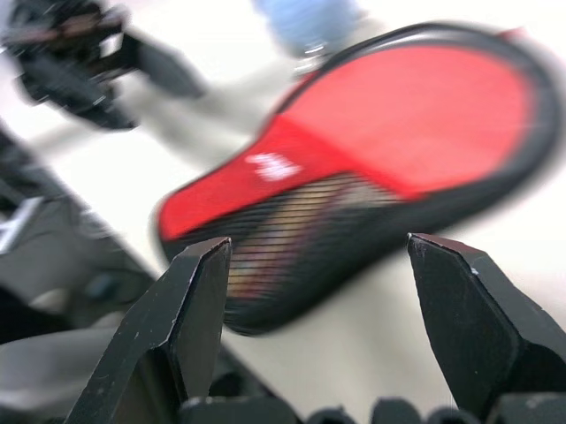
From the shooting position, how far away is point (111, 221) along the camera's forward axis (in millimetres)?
257

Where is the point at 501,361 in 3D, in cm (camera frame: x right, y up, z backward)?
(4.1, -2.7, -6.3)

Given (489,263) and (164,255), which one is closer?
(489,263)

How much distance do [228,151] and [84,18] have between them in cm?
12.3

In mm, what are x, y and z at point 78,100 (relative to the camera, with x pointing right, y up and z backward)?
(-110, 62, -190)

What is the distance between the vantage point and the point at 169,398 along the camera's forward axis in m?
0.063

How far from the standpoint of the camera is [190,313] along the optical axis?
0.220 feet

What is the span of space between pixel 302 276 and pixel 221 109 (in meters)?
0.187

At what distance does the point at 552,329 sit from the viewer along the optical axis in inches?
2.39

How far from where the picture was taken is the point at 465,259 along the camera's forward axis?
0.077 meters

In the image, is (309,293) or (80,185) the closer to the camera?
(309,293)

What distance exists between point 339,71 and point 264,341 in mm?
210

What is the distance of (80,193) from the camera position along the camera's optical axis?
289 mm

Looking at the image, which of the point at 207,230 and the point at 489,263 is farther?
the point at 207,230

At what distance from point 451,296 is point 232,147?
21.8 centimetres

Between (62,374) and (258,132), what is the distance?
327mm

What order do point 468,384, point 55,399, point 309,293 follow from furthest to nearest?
1. point 55,399
2. point 309,293
3. point 468,384

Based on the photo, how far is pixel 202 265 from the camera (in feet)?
0.250

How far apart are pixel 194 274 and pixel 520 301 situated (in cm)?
6.4

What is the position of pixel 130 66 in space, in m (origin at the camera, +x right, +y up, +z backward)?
(-0.104, 0.102, -0.242)

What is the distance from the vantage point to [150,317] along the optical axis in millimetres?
64

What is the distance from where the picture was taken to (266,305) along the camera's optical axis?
0.559 feet

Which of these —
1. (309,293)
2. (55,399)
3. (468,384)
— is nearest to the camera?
(468,384)
